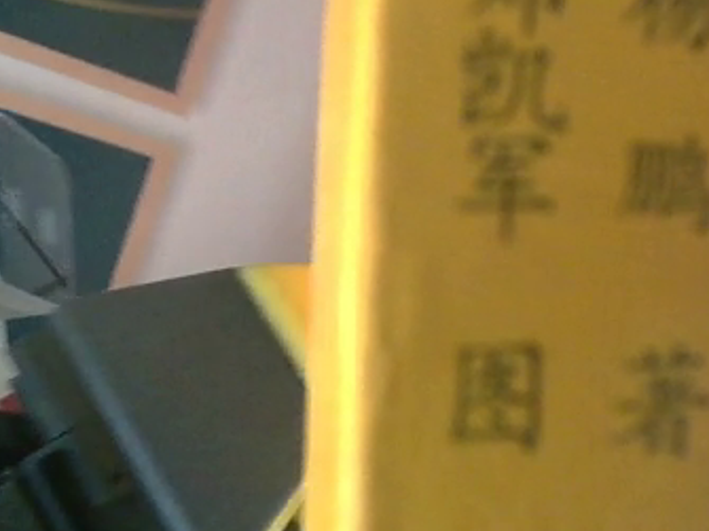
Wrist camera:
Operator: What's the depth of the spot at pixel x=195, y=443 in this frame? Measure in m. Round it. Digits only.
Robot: 0.15
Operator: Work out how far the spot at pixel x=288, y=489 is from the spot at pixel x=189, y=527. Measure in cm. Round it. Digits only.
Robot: 2
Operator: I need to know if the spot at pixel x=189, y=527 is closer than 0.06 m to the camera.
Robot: No
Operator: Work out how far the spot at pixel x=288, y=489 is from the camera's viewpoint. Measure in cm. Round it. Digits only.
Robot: 15
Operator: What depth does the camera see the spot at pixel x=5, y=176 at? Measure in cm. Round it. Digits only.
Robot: 20
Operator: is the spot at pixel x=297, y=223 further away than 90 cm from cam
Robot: No
